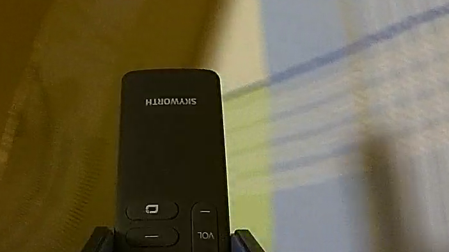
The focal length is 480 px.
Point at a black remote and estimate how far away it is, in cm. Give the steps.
Position in the image: (173, 196)
Opposite edges: (116, 221), (229, 221)
Apparent span = 229 − 116 = 113 px
Actual span ≈ 3.4 cm
Depth = focal length × actual span ÷ apparent span = 480 × 3.4 ÷ 113 = 14.4 cm
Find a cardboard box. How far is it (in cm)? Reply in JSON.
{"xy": [98, 43], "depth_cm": 32.2}
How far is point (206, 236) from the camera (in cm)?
13.9
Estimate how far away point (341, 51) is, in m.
0.285
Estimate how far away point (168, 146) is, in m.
0.154
